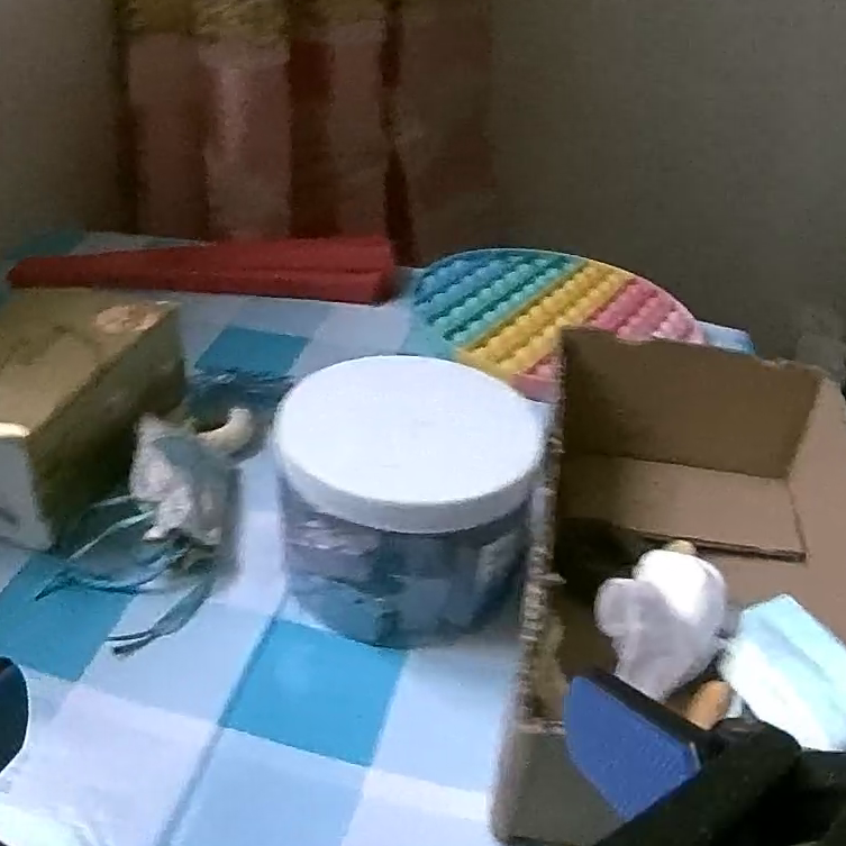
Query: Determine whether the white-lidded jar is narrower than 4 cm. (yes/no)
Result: no
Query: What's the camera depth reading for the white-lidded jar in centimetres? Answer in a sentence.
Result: I'd estimate 28.1 cm.
